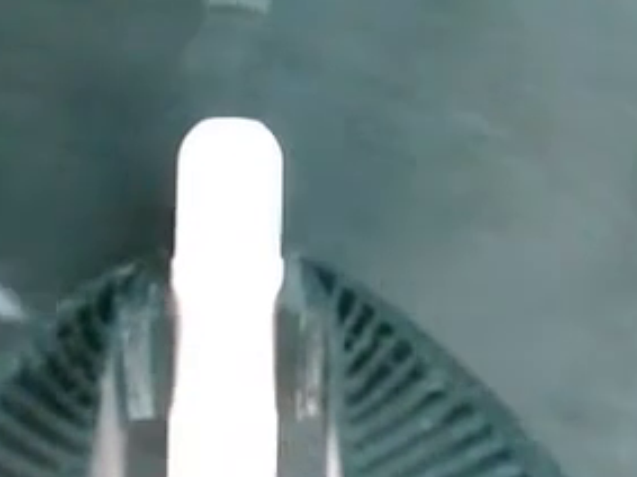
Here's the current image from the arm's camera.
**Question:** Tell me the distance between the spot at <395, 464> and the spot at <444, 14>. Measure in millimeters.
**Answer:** 85

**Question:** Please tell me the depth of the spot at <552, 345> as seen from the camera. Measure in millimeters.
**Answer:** 173

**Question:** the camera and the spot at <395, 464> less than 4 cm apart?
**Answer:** Nope

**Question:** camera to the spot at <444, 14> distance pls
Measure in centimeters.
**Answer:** 16.1

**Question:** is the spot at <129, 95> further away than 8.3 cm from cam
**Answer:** Yep

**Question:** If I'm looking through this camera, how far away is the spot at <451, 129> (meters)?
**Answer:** 0.164

